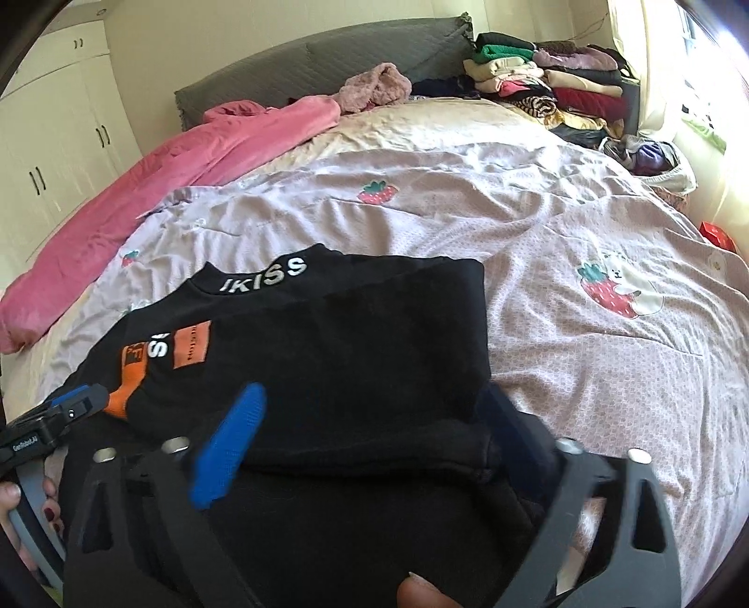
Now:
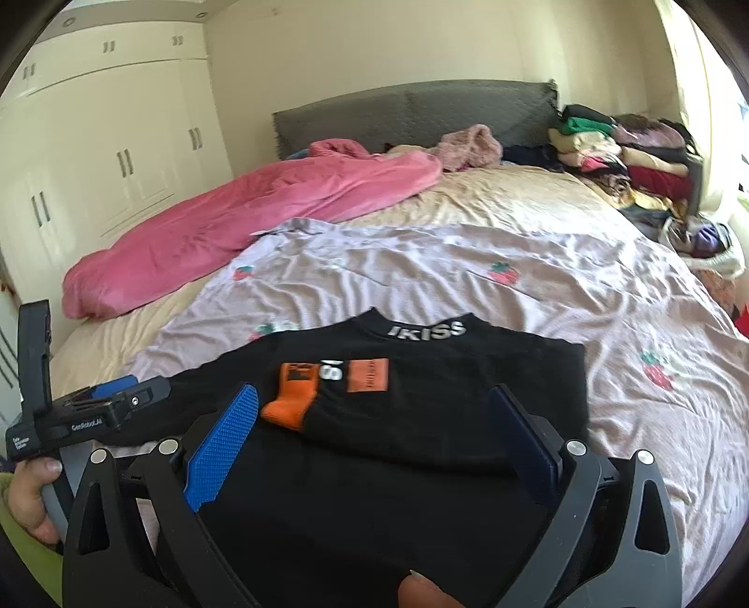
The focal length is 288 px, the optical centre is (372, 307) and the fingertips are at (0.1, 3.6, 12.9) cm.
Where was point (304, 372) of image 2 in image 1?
[137, 354]
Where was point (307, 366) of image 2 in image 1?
[140, 346]
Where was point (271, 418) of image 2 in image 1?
[109, 410]
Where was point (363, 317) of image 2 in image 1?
[197, 277]
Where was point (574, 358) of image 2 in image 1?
[459, 281]
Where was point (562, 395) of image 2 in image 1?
[440, 340]
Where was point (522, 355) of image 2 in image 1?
[374, 287]
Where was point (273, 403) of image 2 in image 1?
[112, 394]
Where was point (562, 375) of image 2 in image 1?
[441, 309]
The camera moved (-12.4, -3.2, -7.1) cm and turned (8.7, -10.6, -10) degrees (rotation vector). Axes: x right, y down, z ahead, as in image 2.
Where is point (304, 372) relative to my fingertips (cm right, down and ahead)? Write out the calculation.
Same point in image 1: (137, 354)
Lens distortion: too large to triangulate
Depth by eye ≈ 31.9 cm
Right of the camera ≈ -7.9 cm
Down from the camera ≈ 7.6 cm
Offset = (right, down, depth) − fingertips = (-7.9, 7.6, 31.9) − (0.1, 3.6, 12.9) = (-8.0, 4.0, 19.0) cm
If I closed now, would that point be between the fingertips? no
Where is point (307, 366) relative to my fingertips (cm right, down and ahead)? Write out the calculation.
Same point in image 1: (140, 346)
Lens distortion: too large to triangulate
Depth by eye ≈ 32.7 cm
Right of the camera ≈ -7.7 cm
Down from the camera ≈ 7.0 cm
Offset = (right, down, depth) − fingertips = (-7.7, 7.0, 32.7) − (0.1, 3.6, 12.9) = (-7.8, 3.4, 19.8) cm
If I closed now, would that point be between the fingertips? no
